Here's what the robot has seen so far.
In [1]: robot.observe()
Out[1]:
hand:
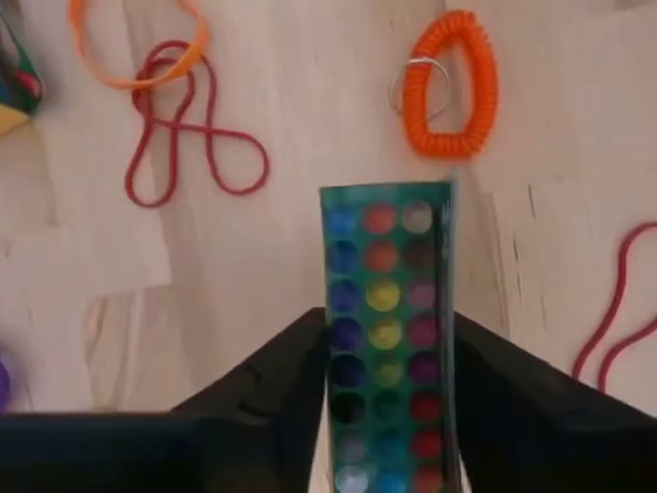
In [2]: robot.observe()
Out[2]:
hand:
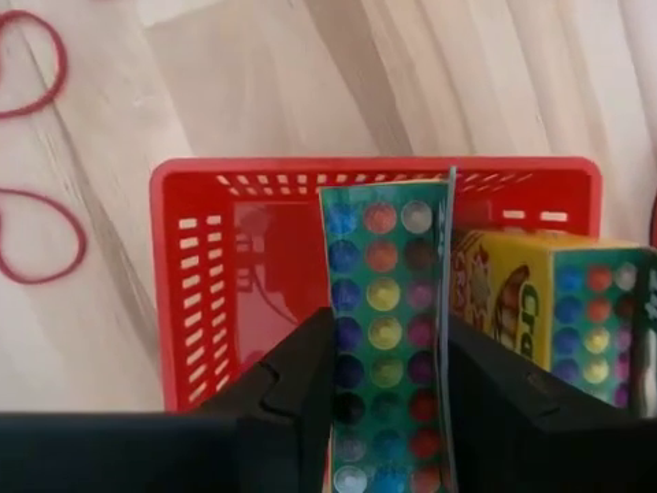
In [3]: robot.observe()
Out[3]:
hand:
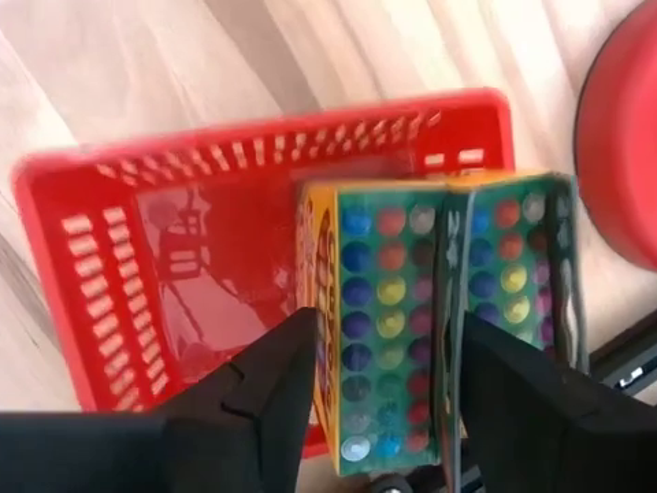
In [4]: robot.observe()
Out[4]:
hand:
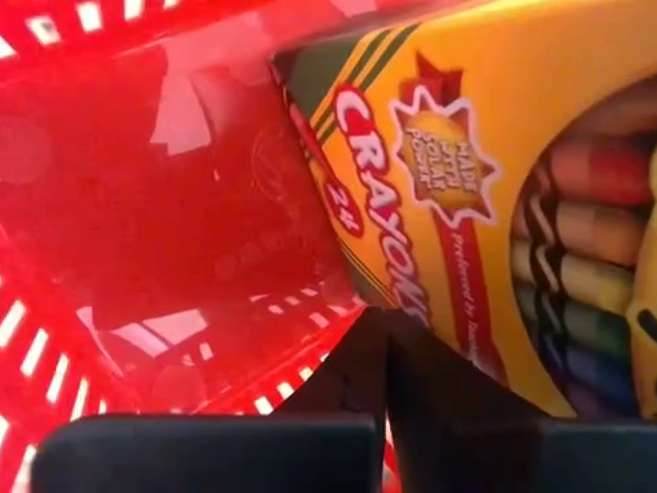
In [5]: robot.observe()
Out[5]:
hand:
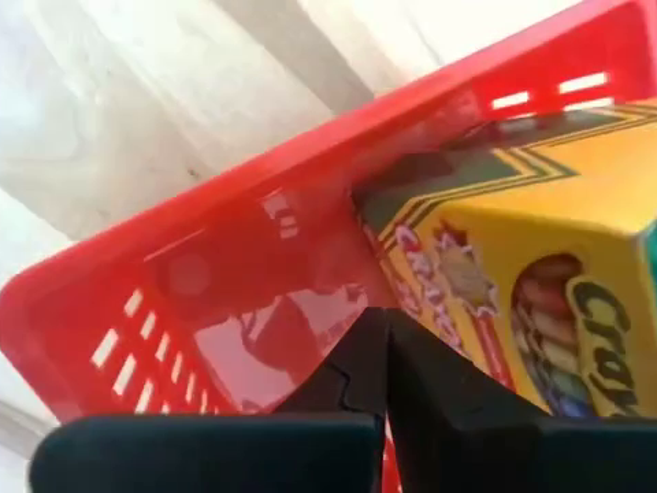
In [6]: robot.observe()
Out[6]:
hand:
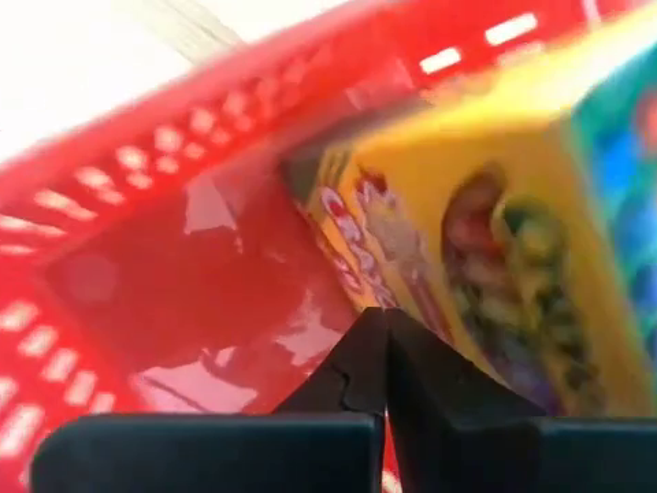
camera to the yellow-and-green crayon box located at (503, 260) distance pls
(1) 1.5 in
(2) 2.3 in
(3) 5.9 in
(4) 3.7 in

(2)

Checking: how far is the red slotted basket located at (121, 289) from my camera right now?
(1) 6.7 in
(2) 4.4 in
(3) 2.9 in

(2)

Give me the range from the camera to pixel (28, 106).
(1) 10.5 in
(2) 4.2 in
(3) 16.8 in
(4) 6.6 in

(2)

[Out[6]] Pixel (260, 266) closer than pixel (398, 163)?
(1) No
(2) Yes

(1)

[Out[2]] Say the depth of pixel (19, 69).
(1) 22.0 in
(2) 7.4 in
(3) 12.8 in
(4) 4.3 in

(2)

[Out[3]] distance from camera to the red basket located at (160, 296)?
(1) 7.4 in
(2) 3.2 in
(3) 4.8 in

(1)

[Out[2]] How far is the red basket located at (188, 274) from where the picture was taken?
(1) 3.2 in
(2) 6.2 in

(2)

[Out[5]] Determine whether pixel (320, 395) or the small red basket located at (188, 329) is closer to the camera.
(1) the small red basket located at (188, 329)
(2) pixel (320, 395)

(2)

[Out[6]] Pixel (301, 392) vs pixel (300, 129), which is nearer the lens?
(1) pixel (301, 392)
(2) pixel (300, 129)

(1)

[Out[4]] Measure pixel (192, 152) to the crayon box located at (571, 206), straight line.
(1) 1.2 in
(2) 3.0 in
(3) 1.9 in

(2)

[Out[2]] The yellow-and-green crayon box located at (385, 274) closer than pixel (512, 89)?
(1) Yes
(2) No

(1)

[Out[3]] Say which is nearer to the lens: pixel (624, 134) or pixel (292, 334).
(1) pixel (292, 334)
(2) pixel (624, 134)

(1)

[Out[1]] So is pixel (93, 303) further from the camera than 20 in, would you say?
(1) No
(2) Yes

(1)

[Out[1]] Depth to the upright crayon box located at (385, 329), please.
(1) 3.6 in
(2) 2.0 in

(1)

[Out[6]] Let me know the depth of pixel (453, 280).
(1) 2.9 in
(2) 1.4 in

(1)

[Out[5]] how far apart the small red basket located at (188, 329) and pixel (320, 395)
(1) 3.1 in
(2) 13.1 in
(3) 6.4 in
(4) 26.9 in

(1)

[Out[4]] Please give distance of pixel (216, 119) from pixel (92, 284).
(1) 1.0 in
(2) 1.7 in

(2)

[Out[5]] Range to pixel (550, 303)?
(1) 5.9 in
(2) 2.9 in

(2)

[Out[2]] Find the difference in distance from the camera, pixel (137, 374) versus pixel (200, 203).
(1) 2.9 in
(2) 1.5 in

(2)

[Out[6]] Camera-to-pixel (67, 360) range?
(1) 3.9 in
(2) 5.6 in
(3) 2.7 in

(1)

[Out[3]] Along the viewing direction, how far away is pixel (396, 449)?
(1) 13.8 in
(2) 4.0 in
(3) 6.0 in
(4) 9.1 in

(2)

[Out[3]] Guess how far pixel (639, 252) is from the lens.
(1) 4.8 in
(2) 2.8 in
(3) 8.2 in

(3)

